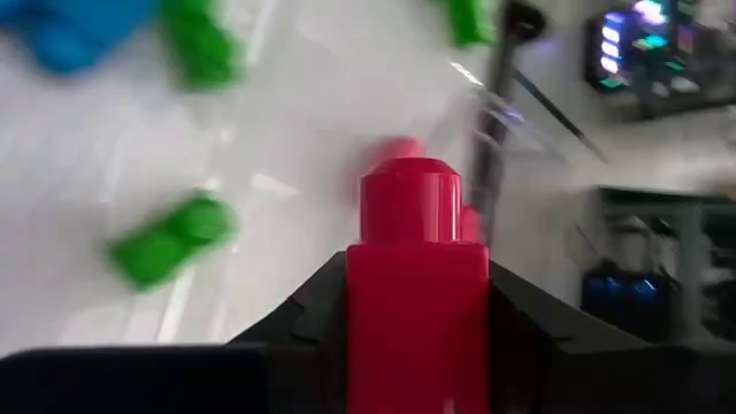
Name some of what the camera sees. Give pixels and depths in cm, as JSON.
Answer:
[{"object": "small red studded plastic brick", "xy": [411, 270], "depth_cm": 7.9}]

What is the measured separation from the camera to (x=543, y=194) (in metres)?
2.141

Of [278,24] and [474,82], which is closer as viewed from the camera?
[278,24]

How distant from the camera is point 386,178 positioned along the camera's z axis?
0.087 m

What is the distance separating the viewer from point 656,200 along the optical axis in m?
2.469

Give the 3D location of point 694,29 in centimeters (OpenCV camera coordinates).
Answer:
(190.1, -103.8, 214.3)

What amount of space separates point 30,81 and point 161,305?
139 millimetres

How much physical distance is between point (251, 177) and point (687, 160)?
450.1 cm

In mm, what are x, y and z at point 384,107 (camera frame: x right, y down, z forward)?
(18, -92, 339)

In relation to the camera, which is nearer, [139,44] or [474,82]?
[139,44]

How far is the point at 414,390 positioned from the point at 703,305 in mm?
2808

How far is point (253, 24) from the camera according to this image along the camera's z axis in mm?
265

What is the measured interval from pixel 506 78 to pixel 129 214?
16.91 inches

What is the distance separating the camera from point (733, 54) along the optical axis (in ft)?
6.794

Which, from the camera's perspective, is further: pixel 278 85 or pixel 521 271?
pixel 521 271

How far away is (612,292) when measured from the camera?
2307mm

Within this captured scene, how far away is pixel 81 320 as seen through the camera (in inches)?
7.99

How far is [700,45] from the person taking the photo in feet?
7.027
